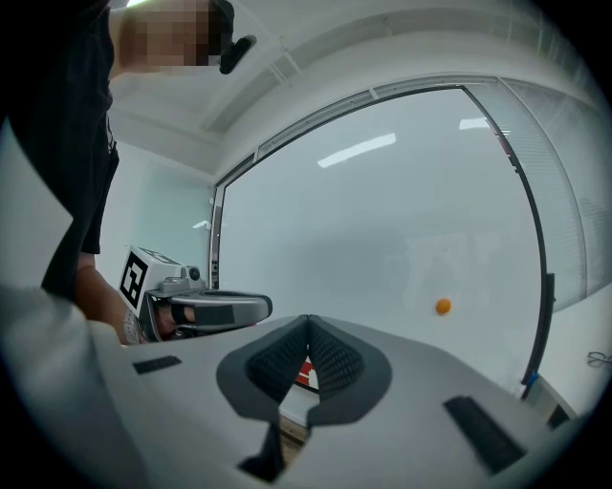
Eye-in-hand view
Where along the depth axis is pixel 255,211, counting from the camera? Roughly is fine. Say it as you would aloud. six hundred twelve millimetres
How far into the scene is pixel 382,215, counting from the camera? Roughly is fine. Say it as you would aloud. three hundred thirty millimetres
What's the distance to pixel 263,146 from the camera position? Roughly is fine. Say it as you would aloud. one thousand three hundred sixteen millimetres
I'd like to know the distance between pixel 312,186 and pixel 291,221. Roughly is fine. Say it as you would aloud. one hundred thirty-six millimetres
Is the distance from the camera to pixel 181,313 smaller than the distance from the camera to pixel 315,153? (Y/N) Y
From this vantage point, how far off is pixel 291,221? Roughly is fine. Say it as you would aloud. four hundred ninety millimetres
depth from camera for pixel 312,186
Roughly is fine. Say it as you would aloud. four hundred fifty-seven millimetres
